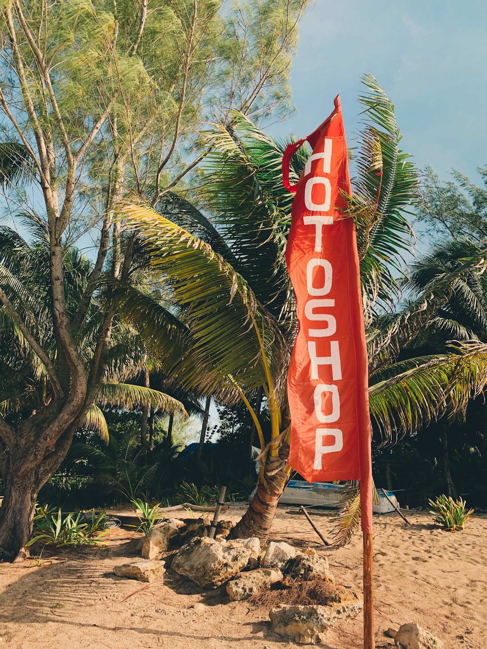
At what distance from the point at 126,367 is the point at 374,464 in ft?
26.7

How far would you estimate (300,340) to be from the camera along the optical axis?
506 cm

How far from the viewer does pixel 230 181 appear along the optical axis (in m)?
7.18

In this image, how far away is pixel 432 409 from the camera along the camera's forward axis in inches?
289

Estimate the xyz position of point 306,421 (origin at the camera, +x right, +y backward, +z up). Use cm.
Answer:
(61, -488, -93)

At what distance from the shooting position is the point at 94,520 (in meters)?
9.13

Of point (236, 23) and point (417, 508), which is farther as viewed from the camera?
point (417, 508)

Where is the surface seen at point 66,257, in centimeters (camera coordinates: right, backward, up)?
(-448, -1295, 170)

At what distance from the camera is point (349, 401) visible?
499cm

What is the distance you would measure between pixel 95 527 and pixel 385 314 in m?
6.87

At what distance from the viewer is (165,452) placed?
17375 millimetres

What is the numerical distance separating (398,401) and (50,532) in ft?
20.3

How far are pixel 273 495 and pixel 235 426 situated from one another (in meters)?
15.0

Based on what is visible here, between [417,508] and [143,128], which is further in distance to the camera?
[417,508]

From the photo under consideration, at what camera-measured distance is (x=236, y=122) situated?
7.40 m

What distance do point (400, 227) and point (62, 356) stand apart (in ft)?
19.8

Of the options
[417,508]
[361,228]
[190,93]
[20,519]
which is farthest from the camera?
[417,508]

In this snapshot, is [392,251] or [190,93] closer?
[392,251]

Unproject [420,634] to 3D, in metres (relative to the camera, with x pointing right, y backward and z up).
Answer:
(1.68, -4.84, -2.95)

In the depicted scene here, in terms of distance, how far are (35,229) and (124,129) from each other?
318cm

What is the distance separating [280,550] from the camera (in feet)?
22.6

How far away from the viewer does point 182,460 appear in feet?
65.0

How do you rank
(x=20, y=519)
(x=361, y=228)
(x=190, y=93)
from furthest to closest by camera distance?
(x=190, y=93), (x=20, y=519), (x=361, y=228)
